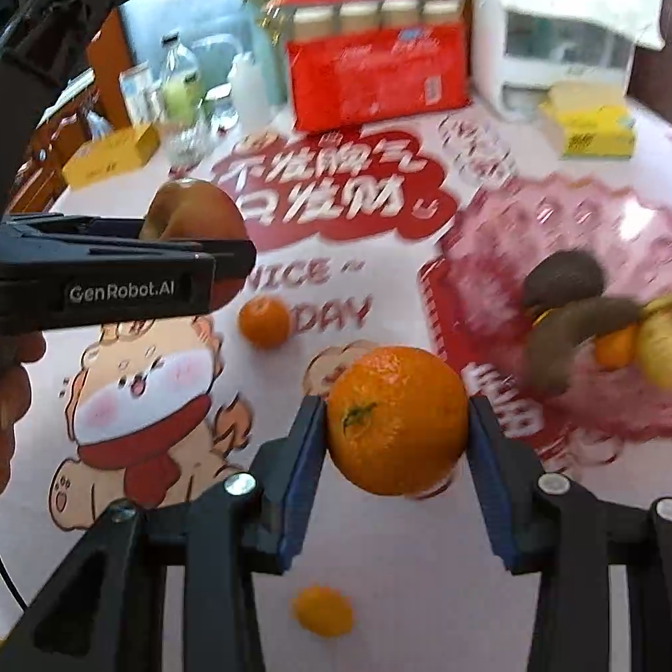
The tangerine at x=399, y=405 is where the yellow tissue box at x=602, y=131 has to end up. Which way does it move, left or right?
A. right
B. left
B
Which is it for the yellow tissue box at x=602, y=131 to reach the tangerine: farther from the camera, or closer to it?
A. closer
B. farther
A
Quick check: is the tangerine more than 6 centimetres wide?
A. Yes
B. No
B
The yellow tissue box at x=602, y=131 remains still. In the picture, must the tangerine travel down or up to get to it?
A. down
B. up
B
